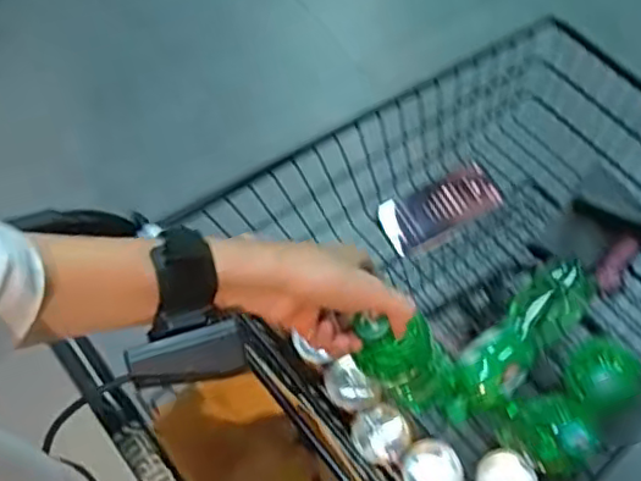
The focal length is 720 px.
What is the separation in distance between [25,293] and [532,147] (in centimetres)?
75.2

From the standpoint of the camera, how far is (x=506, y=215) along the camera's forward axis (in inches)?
35.41

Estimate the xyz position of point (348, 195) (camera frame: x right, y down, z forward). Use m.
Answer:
(0.034, -0.054, 0.866)

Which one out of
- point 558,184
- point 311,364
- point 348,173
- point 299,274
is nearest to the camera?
point 299,274

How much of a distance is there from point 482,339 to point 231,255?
0.421 m

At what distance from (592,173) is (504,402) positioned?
14.07 inches

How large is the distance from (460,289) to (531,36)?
0.314m

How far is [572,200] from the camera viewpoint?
894mm

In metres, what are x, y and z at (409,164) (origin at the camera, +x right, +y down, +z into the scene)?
(0.112, -0.096, 0.898)

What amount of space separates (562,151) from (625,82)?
170 millimetres

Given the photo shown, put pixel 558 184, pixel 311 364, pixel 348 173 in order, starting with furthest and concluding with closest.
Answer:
pixel 558 184 → pixel 348 173 → pixel 311 364

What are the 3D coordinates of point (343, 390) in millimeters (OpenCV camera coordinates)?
(24, 152, 730)

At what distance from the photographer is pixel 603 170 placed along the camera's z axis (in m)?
0.922

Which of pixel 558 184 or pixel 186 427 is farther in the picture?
pixel 558 184

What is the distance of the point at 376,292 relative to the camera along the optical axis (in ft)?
1.627

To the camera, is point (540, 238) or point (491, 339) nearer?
point (491, 339)

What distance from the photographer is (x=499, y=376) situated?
0.753m

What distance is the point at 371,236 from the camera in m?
0.935

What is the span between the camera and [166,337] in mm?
431

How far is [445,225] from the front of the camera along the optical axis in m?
0.912

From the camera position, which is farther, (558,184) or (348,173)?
(558,184)

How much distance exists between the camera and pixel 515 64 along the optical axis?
0.880 m

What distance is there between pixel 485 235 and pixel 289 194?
0.889ft
